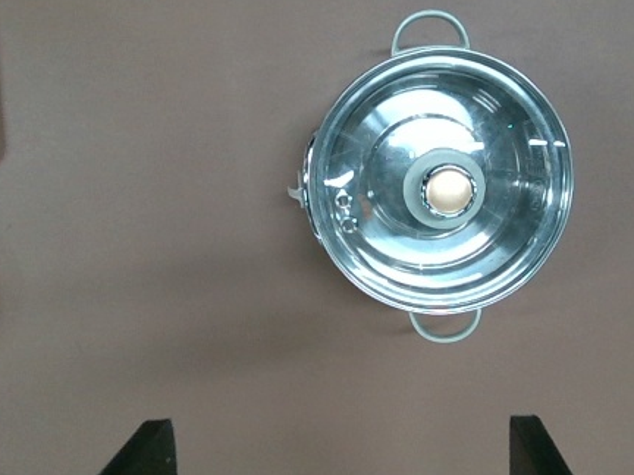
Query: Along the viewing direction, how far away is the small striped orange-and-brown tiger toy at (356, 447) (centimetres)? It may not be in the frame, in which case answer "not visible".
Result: not visible
